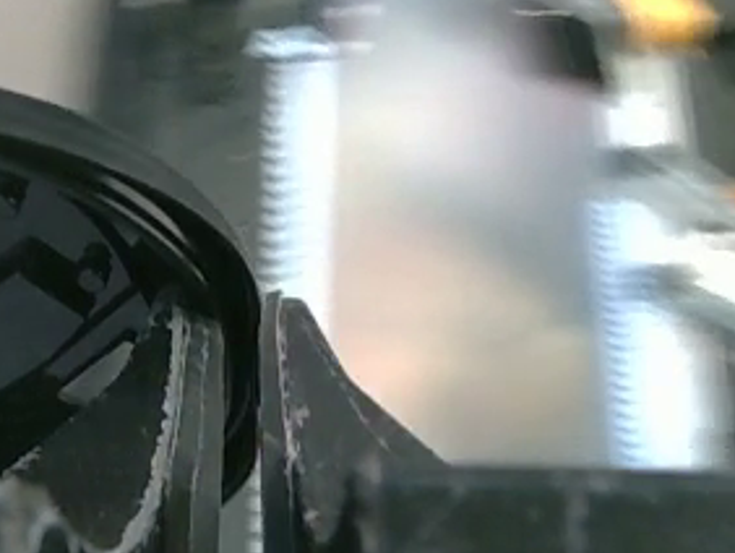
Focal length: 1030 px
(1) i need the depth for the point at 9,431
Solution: It's about 17.0 centimeters away.
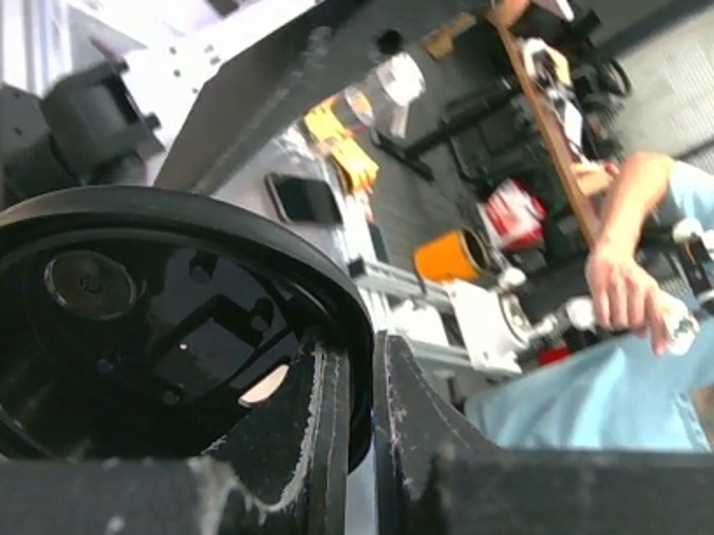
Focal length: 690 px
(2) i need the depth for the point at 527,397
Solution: It's about 114.9 centimeters away.
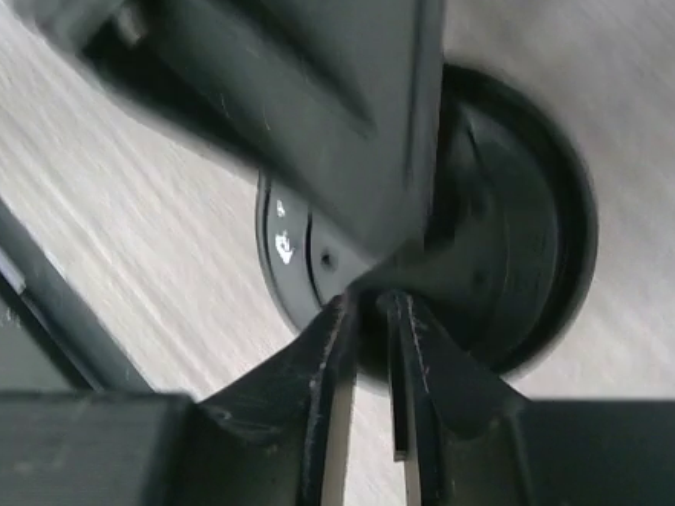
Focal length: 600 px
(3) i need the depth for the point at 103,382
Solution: It's about 33.3 centimeters away.
